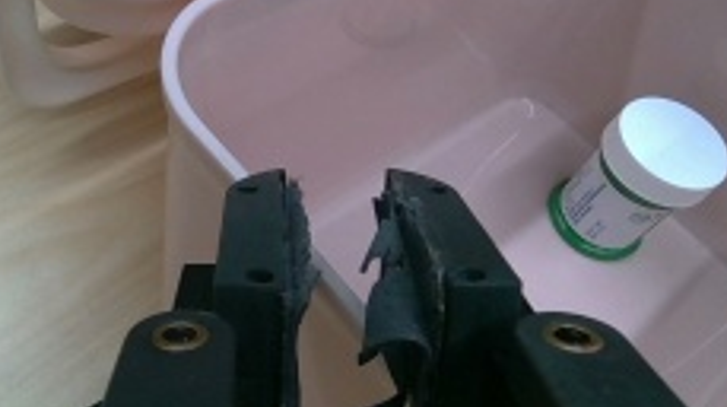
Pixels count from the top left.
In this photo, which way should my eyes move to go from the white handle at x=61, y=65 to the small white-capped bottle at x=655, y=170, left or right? right
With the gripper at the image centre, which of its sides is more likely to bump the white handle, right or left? left
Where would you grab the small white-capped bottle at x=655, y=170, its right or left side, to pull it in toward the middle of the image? left
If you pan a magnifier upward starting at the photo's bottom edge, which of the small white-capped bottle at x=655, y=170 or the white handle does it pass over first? the small white-capped bottle
